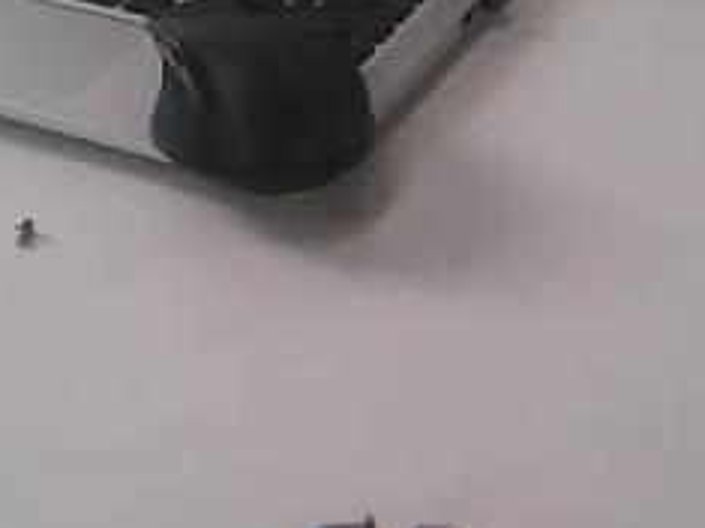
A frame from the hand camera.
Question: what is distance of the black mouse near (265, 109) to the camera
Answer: It's 44.0 centimeters away.

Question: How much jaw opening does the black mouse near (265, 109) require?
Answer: About 6.4 centimeters, judging by the image.

